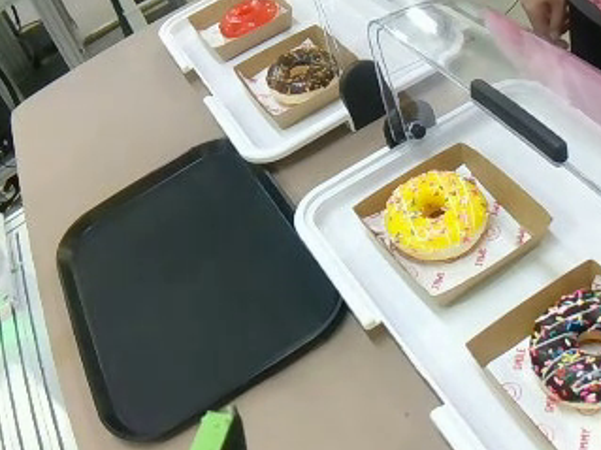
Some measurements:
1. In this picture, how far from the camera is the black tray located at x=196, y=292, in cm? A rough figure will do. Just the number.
66
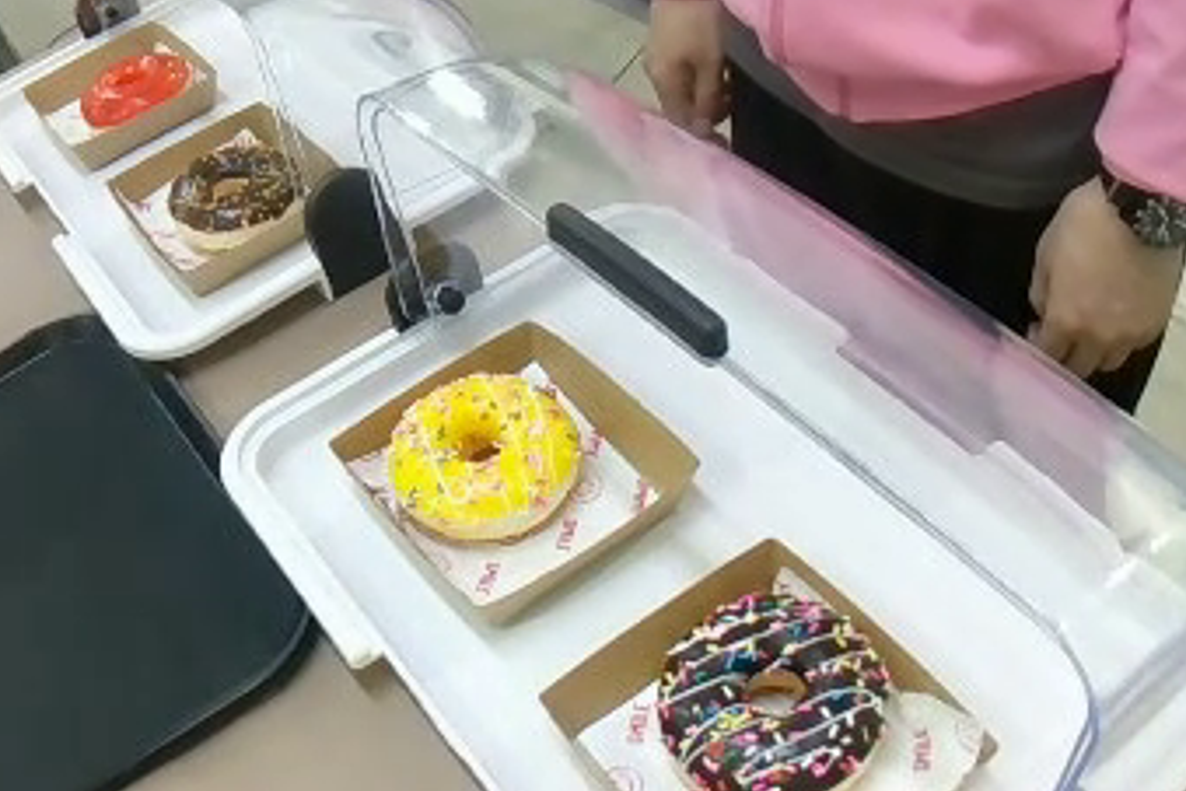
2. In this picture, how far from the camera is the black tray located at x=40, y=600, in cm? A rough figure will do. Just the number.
66
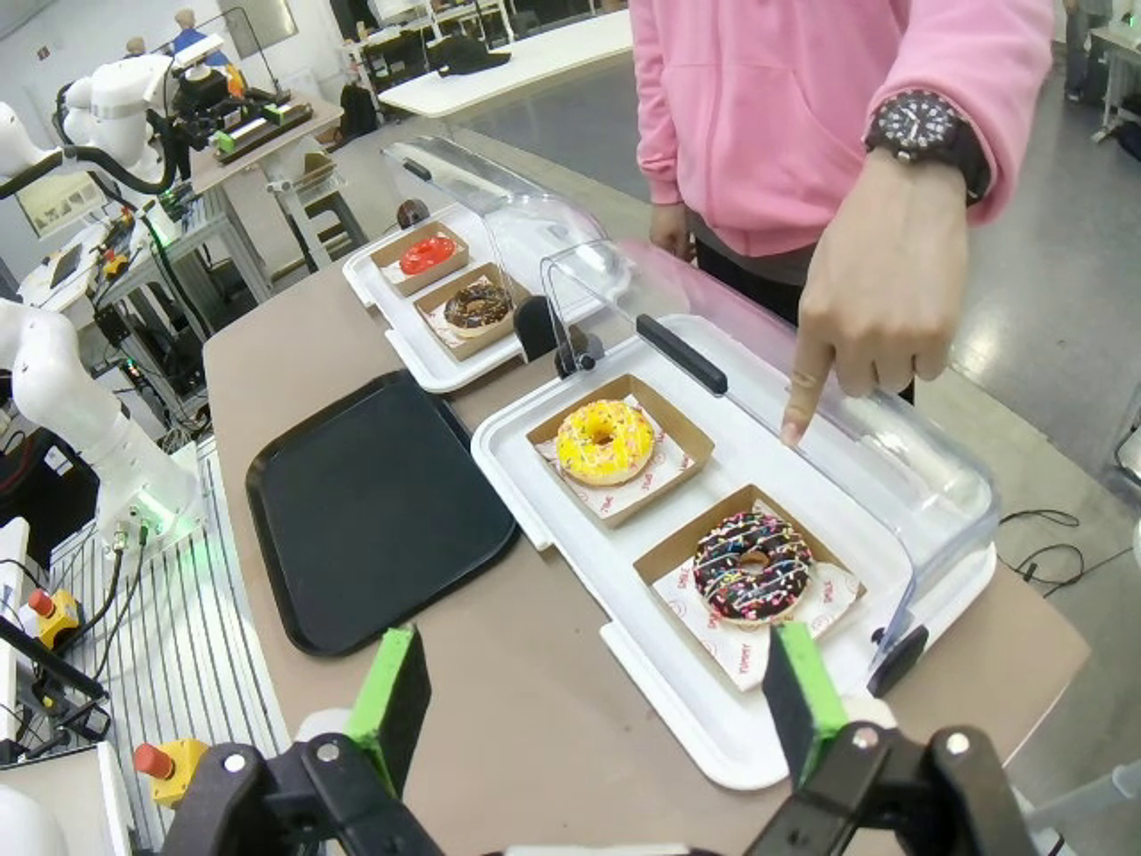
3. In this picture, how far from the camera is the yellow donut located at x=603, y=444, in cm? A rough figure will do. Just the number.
60
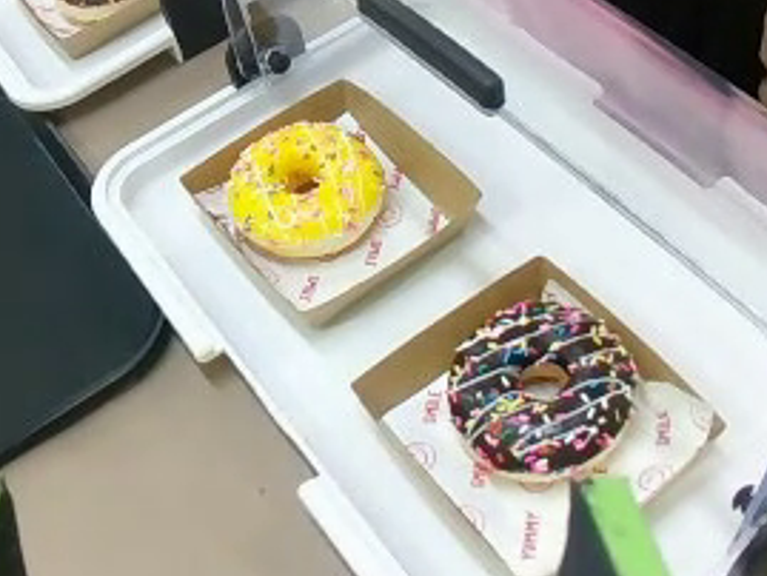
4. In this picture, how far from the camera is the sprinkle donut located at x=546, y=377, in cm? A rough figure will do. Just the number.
48
